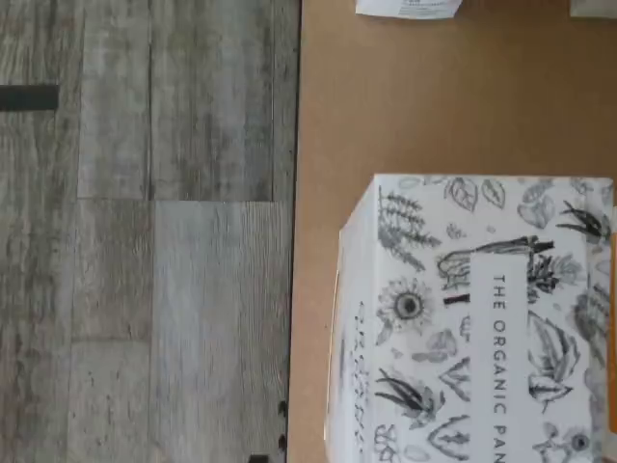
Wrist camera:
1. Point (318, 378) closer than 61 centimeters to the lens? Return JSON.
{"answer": true}
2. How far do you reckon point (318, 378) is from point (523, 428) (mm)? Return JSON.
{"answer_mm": 193}
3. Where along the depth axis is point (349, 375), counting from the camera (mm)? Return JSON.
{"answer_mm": 191}
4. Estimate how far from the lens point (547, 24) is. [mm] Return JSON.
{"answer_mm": 348}
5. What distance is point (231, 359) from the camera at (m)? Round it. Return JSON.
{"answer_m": 0.40}
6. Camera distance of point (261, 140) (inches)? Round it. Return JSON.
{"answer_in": 16}
